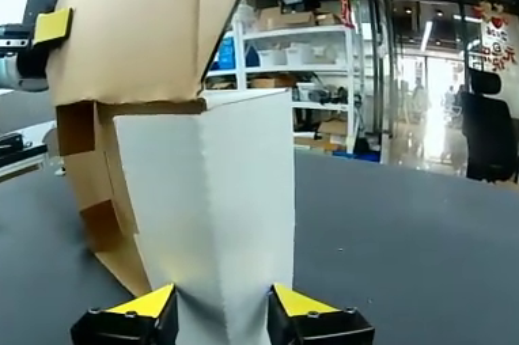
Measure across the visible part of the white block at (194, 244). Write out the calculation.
Physical size: about 6.1 cm
Endpoints: (139, 250), (293, 236)
Size in pixels = sqrt((293 - 139)^2 + (250 - 236)^2) = 155 px
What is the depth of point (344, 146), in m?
2.458
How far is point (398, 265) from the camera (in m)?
0.199
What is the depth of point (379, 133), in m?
2.262
